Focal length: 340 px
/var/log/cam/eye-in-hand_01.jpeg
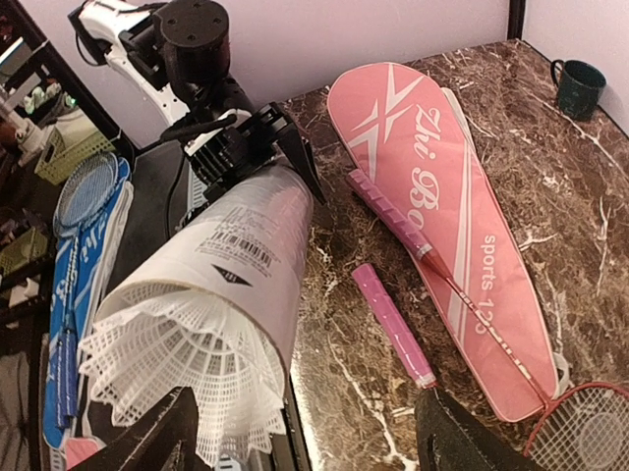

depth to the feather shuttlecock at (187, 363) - 4.3 inches
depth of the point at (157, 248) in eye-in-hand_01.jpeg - 22.1 inches
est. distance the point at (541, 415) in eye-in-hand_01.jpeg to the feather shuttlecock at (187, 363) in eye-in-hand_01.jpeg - 15.6 inches
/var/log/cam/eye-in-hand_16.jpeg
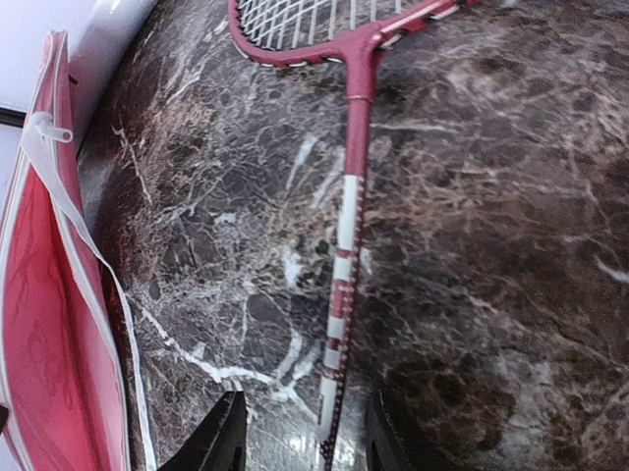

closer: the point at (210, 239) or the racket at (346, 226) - The racket at (346, 226)
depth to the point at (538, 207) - 2.9 inches
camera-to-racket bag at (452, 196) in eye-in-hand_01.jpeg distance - 17.7 inches
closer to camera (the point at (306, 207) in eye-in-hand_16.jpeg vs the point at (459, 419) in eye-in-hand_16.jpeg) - The point at (459, 419) in eye-in-hand_16.jpeg
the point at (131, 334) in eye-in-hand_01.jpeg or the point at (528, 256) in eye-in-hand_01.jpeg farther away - The point at (528, 256) in eye-in-hand_01.jpeg
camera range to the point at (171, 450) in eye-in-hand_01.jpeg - 3.1 inches
